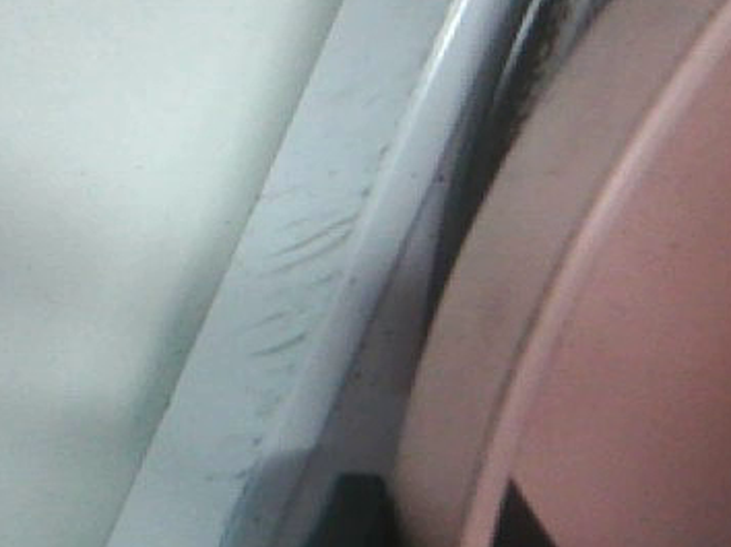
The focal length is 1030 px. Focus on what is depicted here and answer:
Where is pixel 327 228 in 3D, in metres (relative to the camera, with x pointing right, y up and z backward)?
(-0.005, 0.006, -0.141)

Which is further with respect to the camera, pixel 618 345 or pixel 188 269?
pixel 188 269

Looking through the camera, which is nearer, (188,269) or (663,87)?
(663,87)

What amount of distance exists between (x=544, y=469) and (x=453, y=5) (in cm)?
6.1

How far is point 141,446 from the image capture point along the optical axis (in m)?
0.182

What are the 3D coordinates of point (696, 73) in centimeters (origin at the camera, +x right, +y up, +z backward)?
(2.7, 1.6, -8.2)

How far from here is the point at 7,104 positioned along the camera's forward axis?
15.4 centimetres

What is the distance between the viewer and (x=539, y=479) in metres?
0.120

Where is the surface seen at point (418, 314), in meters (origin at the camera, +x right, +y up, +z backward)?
(0.007, -0.006, -0.143)

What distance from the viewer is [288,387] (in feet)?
0.448

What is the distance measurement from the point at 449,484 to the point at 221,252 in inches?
3.63

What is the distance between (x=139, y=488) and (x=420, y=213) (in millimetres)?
60

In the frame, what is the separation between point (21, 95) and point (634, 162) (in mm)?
103

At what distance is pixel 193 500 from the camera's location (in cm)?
14.4

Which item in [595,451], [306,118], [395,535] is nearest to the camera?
[395,535]

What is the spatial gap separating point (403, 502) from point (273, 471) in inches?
1.47

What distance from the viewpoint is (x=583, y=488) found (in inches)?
4.92

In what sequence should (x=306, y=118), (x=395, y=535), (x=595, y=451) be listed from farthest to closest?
(x=306, y=118)
(x=595, y=451)
(x=395, y=535)

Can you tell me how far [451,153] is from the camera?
0.139 metres

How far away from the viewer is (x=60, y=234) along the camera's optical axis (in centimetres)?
16.4

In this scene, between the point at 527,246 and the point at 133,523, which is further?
the point at 133,523

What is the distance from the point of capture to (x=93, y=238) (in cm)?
16.6
